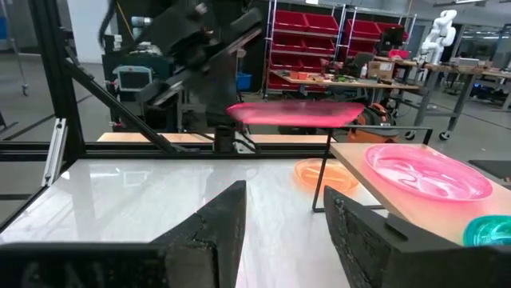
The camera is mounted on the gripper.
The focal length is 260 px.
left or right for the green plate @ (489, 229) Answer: Right.
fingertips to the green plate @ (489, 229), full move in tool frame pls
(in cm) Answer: 19.8 cm right, 9.6 cm down and 9.4 cm forward.
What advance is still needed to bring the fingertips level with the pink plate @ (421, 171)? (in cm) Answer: 22.6 cm.
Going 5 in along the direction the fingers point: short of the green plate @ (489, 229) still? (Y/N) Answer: N.
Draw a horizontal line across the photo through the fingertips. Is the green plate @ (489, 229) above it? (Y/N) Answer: N.
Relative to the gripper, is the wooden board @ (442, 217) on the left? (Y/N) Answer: N.
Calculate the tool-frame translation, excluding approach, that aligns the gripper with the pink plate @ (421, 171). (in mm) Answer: 218 mm right and 104 mm down.
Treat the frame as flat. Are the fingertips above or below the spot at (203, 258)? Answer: Above.
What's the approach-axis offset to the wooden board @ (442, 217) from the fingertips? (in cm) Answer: 13.5 cm.
